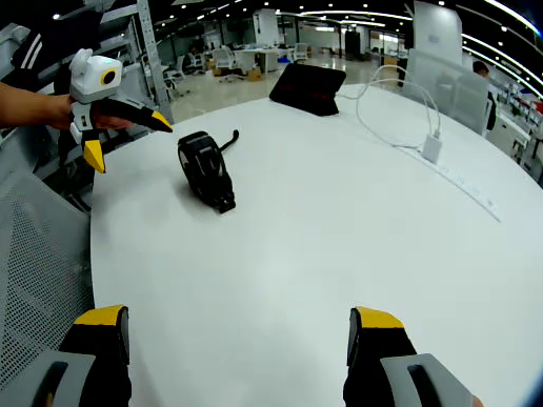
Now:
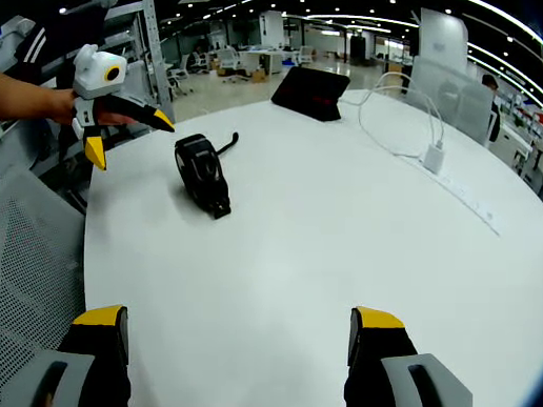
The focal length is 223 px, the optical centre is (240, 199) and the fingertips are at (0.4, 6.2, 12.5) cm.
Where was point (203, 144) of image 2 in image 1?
[206, 141]
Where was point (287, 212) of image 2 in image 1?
[290, 206]
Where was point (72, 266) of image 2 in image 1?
[78, 267]
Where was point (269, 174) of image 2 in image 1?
[271, 169]
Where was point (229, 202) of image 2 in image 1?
[234, 197]
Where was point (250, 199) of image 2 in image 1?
[253, 195]
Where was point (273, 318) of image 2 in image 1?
[275, 316]
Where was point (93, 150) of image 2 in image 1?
[91, 155]
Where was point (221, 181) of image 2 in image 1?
[225, 176]
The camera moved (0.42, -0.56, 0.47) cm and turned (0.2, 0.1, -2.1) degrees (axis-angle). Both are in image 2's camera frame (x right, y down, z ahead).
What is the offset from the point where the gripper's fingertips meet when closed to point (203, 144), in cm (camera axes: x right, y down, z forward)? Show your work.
Match in image 1: (206, 141)
Lens distortion: small
With the camera's turn undone = (206, 141) rotated by (-0.2, -0.1, 2.1) degrees = (208, 141)
Shift in x = 208 - 203 = 5 px, too small to triangulate
Depth ≈ 27.1 cm
Right of the camera ≈ -4.6 cm
Down from the camera ≈ -6.8 cm
Offset = (right, down, depth) - fingertips = (-4.6, -6.8, 27.1) - (0.4, 6.2, 12.5) = (-5.0, -13.0, 14.6) cm
Would closing now pinch that exact spot? no
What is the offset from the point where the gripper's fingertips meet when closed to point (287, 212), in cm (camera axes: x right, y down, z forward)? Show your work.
Match in image 1: (290, 206)
Lens distortion: small
With the camera's turn undone = (290, 206) rotated by (-0.2, -0.1, 2.1) degrees = (289, 209)
Shift in y = 209 - 212 = -3 px, too small to triangulate
Depth ≈ 27.6 cm
Right of the camera ≈ 6.0 cm
Down from the camera ≈ 1.7 cm
Offset = (right, down, depth) - fingertips = (6.0, 1.7, 27.6) - (0.4, 6.2, 12.5) = (5.6, -4.5, 15.1) cm
Would closing now pinch that exact spot? no
